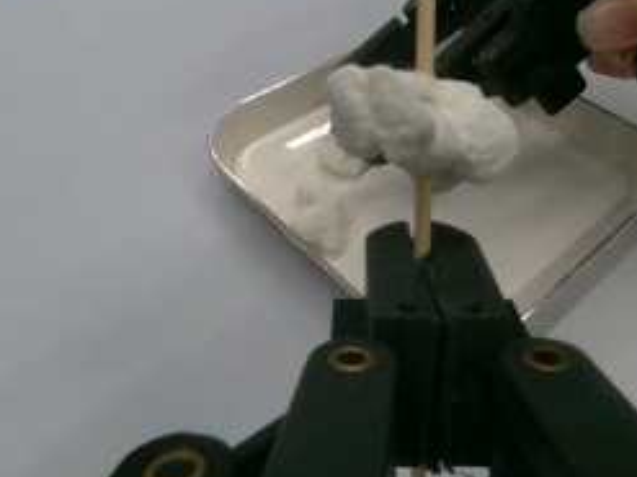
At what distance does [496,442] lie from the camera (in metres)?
0.073

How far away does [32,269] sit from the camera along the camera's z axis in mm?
214

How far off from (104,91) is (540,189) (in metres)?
0.214

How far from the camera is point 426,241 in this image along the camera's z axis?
0.322 feet

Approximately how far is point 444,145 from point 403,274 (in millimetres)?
22

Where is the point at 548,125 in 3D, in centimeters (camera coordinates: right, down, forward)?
(11.0, -5.4, 25.9)

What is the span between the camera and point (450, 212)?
22.4 centimetres

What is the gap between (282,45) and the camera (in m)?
0.312

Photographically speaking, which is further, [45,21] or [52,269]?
[45,21]

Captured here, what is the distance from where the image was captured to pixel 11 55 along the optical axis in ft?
1.014

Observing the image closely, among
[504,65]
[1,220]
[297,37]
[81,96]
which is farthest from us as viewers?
[297,37]

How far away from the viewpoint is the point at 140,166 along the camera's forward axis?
9.84 inches

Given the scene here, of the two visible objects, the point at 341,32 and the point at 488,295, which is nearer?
the point at 488,295

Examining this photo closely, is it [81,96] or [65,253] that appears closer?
[65,253]

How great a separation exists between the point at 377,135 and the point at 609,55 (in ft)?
0.461

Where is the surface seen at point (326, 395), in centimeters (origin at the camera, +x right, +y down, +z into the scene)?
(0.1, 1.8, 6.5)

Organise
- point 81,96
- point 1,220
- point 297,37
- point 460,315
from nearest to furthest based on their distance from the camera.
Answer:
point 460,315 → point 1,220 → point 81,96 → point 297,37

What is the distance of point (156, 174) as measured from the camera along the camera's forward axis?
0.809ft

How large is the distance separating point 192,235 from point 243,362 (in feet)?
0.198

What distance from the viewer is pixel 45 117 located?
274 mm

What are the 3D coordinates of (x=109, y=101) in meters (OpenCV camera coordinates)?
(-0.101, -0.067, 0.281)

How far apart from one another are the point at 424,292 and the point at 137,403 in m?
0.125

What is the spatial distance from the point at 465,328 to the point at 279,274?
0.138 m
